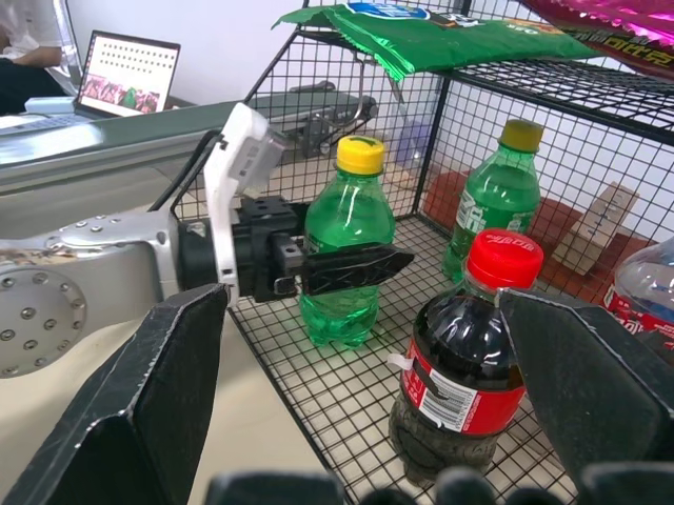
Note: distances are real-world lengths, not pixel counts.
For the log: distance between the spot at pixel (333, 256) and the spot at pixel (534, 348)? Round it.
~7 inches
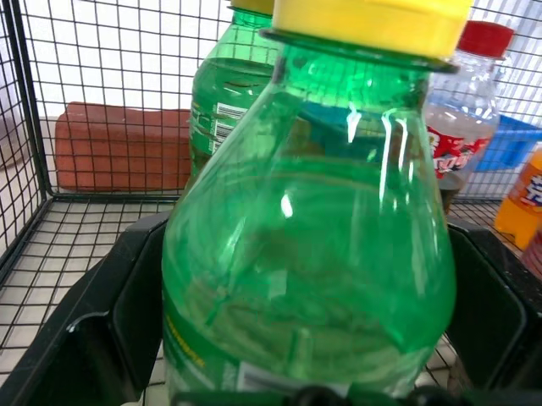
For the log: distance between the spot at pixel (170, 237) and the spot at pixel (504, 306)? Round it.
~3 inches
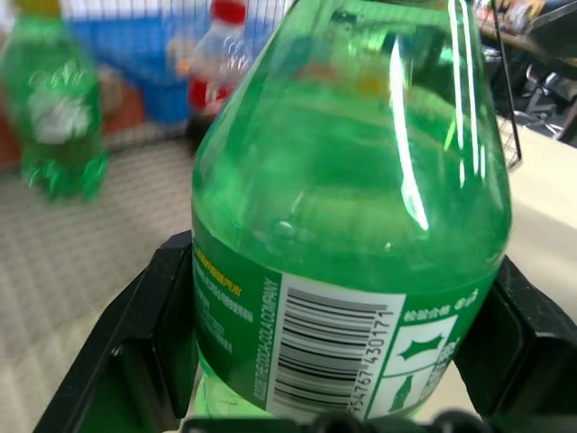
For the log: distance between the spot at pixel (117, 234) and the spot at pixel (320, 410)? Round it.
~11 inches
